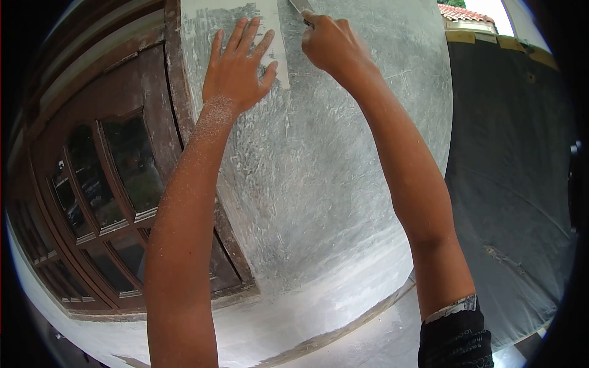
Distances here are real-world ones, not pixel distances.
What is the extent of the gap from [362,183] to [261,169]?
0.862 ft

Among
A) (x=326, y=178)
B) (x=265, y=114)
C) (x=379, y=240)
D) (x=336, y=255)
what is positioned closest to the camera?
(x=265, y=114)

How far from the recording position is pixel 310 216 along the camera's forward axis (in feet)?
1.42

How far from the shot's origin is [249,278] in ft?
1.57

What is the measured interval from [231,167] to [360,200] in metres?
0.34

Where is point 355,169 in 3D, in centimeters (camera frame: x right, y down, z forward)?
(14.5, -4.5, 43.0)

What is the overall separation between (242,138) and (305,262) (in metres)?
0.37

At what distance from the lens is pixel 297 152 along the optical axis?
35.4 cm

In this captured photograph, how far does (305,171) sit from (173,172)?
257 millimetres

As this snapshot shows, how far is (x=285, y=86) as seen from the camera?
11.50 inches

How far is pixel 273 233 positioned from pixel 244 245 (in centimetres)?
7.0

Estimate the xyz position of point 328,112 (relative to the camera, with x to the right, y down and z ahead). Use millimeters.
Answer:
(68, -150, 347)

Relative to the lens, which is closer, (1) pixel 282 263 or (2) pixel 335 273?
(1) pixel 282 263

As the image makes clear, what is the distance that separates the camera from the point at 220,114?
217mm

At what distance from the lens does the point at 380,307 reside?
113.3 centimetres

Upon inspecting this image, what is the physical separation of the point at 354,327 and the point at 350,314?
468 millimetres

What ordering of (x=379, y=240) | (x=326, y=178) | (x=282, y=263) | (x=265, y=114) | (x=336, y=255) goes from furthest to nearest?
(x=379, y=240), (x=336, y=255), (x=282, y=263), (x=326, y=178), (x=265, y=114)

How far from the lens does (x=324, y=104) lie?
0.34 metres

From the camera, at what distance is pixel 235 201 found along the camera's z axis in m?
0.34

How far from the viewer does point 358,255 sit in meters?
0.59

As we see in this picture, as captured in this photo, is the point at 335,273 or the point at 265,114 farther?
the point at 335,273

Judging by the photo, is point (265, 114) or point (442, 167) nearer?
point (265, 114)

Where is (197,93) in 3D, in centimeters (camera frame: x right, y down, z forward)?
(-15.2, -15.0, 24.1)
